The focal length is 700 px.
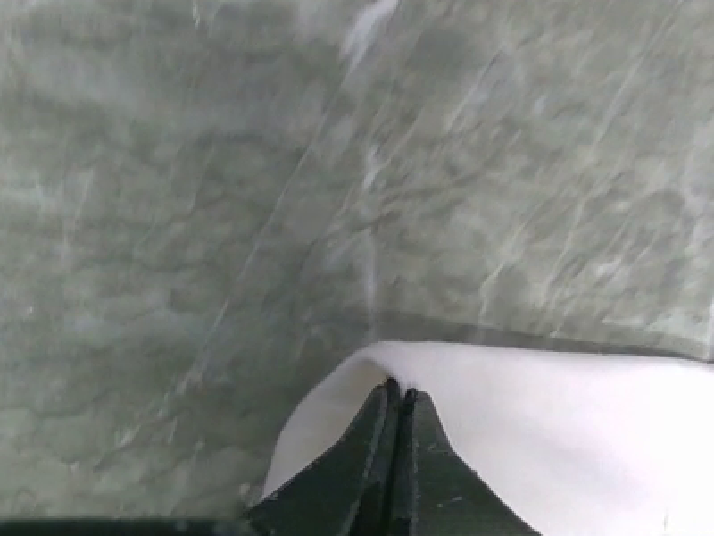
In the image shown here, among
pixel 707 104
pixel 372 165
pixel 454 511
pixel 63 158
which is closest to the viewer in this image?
pixel 454 511

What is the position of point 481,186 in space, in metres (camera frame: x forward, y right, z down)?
(0.183, 0.033, -0.021)

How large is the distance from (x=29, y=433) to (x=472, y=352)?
110 millimetres

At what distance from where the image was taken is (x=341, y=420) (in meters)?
0.183

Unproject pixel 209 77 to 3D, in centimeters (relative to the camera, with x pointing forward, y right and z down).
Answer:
(15.6, -3.1, -4.0)

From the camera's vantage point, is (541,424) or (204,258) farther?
(541,424)

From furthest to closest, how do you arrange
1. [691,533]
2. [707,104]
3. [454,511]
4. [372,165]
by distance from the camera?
[691,533]
[707,104]
[372,165]
[454,511]

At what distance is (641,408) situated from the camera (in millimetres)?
218

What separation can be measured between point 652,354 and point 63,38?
0.602ft

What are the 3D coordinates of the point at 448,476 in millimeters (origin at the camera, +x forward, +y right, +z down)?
(93, 13, 28)

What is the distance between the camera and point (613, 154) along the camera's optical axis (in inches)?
7.66

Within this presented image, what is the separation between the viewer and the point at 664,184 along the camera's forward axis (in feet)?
0.666

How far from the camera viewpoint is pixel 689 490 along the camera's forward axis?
0.235 m

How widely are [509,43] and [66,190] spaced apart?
10.9 centimetres

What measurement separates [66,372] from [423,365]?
87 millimetres

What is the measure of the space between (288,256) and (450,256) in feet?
0.143

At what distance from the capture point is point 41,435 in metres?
0.161

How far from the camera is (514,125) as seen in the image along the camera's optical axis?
182 millimetres

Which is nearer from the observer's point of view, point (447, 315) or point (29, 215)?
point (29, 215)

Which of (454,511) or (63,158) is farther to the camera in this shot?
(63,158)

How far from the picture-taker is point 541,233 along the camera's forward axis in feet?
0.631

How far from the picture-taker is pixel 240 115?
16.0cm
